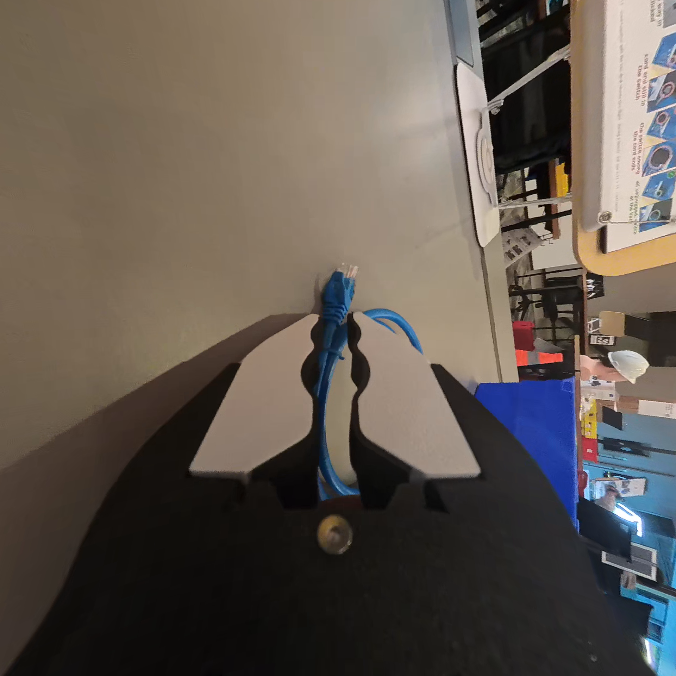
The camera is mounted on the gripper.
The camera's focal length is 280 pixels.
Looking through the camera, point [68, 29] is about 7.8 cm away.
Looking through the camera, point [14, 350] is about 6.9 cm away.
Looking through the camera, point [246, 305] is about 11.9 cm away.
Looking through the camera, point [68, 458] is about 7.6 cm away.
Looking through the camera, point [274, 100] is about 13.3 cm away.
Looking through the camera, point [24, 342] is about 7.1 cm away.
